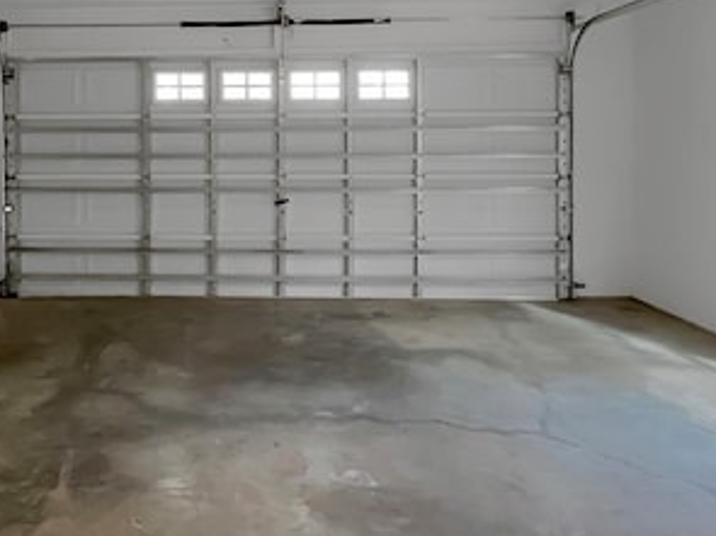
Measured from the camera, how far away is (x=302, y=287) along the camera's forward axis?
6.19 metres

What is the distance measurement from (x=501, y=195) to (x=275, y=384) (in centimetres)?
317

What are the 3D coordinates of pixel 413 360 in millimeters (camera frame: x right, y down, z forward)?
(315, 568, 4625)

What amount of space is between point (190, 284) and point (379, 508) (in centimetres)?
371

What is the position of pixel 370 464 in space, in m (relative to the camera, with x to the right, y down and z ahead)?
(0.01, 0.84, 3.15)

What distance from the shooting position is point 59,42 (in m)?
5.51

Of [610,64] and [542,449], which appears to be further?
[610,64]

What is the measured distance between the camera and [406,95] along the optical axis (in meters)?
6.01

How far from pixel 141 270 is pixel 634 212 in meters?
4.51

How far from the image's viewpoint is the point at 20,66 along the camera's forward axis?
5.48m

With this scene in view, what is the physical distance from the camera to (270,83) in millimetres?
5842

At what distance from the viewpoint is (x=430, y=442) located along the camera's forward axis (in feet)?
11.2

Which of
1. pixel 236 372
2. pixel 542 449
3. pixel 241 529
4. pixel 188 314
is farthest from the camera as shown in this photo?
pixel 188 314

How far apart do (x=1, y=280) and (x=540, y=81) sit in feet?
17.4

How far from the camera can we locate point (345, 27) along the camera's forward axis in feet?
19.1

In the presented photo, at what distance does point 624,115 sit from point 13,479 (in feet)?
18.8

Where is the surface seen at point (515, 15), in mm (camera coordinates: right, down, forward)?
(1380, -2301, 5992)

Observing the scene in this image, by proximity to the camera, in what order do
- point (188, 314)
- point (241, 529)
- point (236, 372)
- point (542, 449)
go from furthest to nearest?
point (188, 314) > point (236, 372) > point (542, 449) > point (241, 529)

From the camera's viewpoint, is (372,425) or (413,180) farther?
(413,180)

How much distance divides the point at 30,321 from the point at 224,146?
226 centimetres

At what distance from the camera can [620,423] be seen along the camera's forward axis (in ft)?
12.5

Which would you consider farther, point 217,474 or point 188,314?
point 188,314

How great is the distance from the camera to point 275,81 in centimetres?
583
